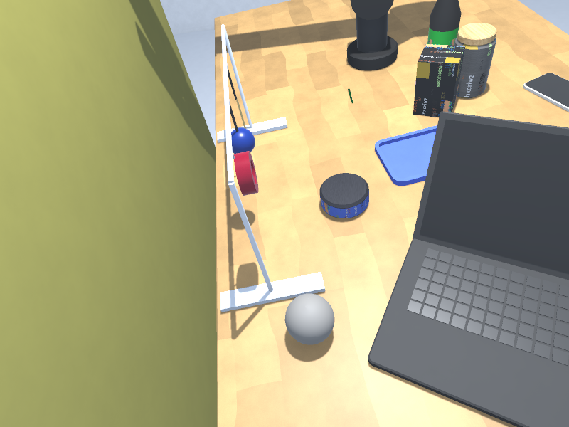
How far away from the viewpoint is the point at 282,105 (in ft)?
3.099

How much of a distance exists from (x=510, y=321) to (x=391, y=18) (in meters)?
0.963

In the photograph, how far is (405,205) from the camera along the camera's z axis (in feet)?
2.219

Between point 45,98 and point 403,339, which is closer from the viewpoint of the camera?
point 403,339

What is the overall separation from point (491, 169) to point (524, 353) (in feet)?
0.775

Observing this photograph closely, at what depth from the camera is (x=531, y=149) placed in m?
0.502

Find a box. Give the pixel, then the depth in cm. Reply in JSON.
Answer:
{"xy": [437, 79], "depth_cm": 75.8}

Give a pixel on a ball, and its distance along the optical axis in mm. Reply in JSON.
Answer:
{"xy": [242, 141], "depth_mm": 591}

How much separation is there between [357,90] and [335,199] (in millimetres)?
388

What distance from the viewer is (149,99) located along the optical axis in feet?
3.299

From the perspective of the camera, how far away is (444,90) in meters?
0.769

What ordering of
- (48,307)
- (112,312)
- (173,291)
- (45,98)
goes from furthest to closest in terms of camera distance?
(173,291) > (112,312) > (45,98) > (48,307)

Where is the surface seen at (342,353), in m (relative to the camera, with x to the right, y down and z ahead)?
(0.078, 0.187, 0.526)

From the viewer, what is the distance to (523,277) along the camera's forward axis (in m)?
0.540

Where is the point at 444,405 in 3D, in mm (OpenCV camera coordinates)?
(189, 227, 465)

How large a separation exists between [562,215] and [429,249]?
6.80 inches

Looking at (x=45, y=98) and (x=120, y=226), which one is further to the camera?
(x=120, y=226)

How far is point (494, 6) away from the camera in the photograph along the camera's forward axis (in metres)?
1.096

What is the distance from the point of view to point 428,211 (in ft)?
1.935
